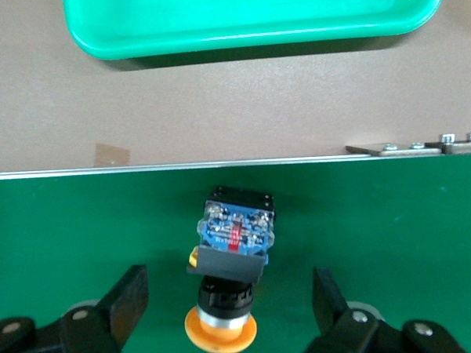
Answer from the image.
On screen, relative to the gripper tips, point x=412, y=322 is lower.
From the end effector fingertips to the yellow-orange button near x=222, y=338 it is 30 millimetres.
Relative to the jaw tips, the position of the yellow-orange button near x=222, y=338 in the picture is lower.
